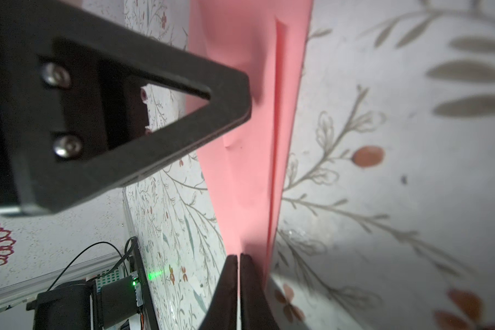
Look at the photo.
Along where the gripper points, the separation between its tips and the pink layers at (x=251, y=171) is 1.6 centimetres.
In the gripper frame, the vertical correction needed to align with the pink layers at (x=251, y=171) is 4.3 centimetres up.
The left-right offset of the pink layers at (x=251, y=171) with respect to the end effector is 0.7 centimetres right.
